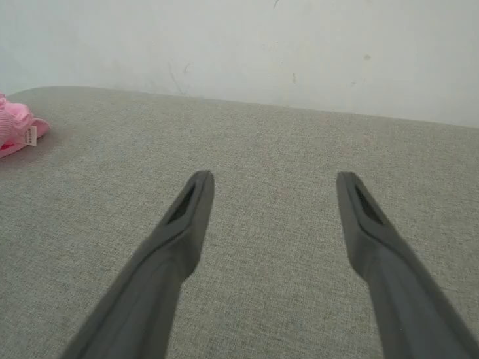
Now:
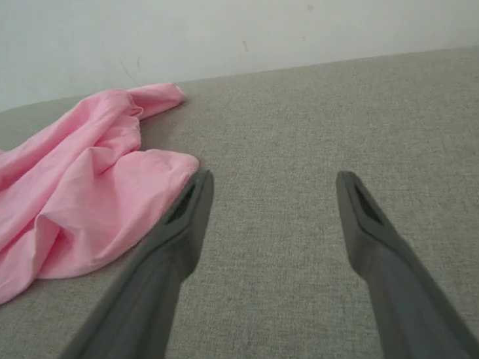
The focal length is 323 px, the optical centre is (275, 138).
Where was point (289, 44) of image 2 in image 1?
[337, 85]
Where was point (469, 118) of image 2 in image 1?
out of view
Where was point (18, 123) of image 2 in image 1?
[62, 108]
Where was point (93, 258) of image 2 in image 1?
hidden
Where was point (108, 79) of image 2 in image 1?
[152, 77]
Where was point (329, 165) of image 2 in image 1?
hidden
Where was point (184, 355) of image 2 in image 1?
out of view
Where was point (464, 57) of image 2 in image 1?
out of view
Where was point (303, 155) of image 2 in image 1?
hidden
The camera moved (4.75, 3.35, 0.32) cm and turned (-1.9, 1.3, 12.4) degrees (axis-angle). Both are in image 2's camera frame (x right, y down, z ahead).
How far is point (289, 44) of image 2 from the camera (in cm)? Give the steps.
Same point in image 1: (337, 85)
Lens distortion: small
Without the rotation = (337, 85) rotated by (1.9, -1.3, -12.4) degrees = (316, 63)
Shift in x = 316 - 289 = 27 px
Pixels from centre = 316 - 275 = 41 px
Depth = (focal length * move right - pixels from centre * move ahead) / shift = (323 * 4.75 - 41 * 0.32) / 27 = (1534.25 - 13.12) / 27 = 1521.13 / 27 = 56.3 cm
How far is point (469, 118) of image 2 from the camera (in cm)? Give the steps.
Same point in image 1: out of view, so can't triangulate
Estimated depth ~ 26.5 cm
